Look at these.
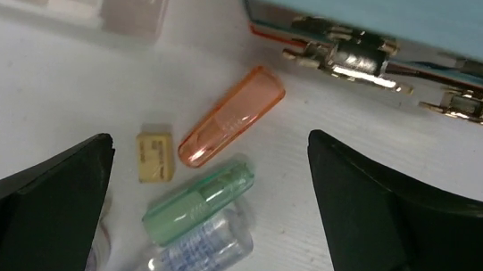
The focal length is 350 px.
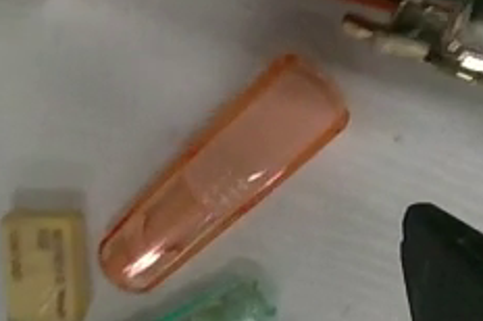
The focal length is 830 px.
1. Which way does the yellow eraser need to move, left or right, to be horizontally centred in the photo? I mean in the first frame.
Right.
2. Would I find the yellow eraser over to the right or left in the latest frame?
Left.
